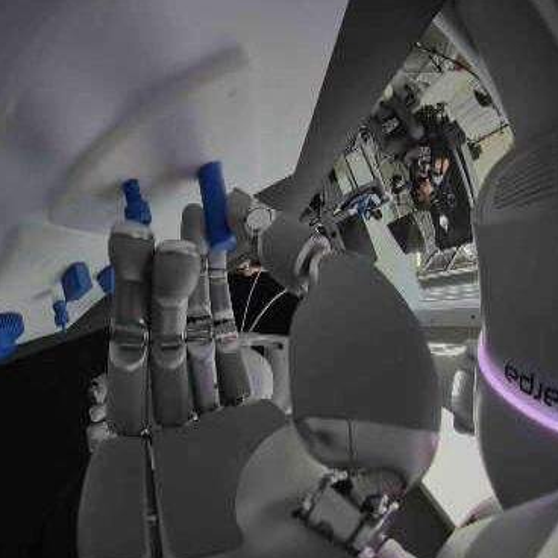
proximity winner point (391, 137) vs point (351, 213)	point (351, 213)
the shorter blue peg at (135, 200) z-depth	7.8cm
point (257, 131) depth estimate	11.7cm
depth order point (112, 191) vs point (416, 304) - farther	point (416, 304)
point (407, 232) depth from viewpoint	246.6cm
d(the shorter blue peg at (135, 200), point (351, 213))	147.2cm
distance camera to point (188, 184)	12.2cm
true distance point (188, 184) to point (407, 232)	299.3cm
